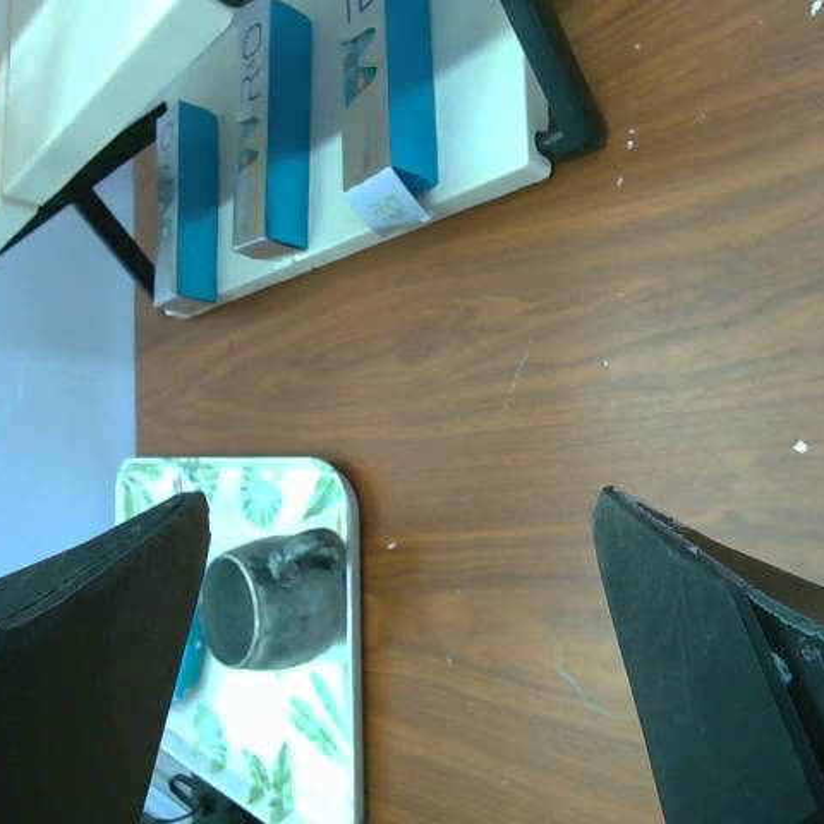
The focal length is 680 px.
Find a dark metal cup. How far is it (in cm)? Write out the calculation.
Position in the image: (272, 598)
Edge pixels: (266, 537), (285, 668)
Span in the image = sqrt((285 - 266)**2 + (668 - 537)**2) = 132 px
Real span ~ 9.1 cm
Depth = focal length * real span / span in the image = 680 * 9.1 / 132 = 46.9 cm
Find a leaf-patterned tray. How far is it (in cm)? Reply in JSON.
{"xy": [315, 730], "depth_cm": 53.7}
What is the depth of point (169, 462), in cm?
72.6
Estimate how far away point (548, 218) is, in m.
0.394
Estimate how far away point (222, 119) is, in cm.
62.7
